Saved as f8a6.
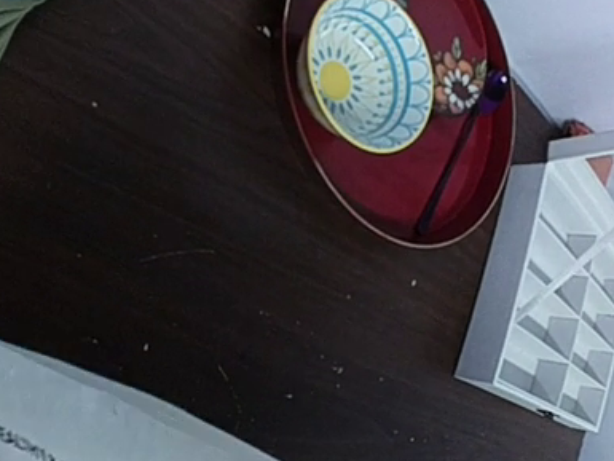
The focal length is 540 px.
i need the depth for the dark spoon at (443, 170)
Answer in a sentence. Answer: I'd say 0.503 m.
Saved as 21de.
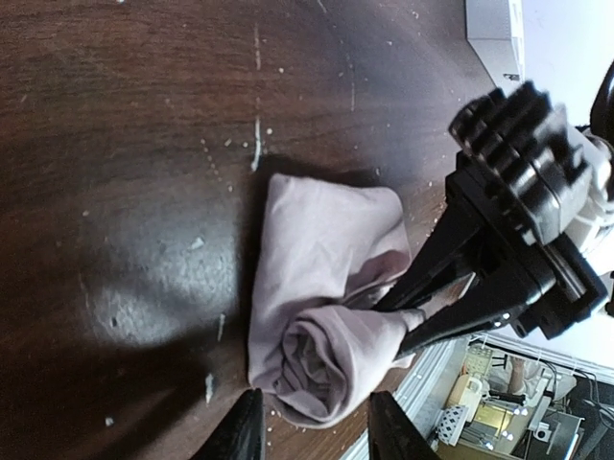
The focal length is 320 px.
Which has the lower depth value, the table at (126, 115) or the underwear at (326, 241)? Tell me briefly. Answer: Should be the table.
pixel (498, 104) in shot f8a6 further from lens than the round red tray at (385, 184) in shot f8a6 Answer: Yes
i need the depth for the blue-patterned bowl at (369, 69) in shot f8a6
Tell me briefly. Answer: Around 0.419 m.
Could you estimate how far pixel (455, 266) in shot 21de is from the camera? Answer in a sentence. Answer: It's 0.152 m away.
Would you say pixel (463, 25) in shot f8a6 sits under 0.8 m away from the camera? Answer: Yes
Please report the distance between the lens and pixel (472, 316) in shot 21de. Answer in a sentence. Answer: Pixel (472, 316) in shot 21de sits about 0.122 m away.
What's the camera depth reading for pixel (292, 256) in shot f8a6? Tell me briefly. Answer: About 0.397 m from the camera.
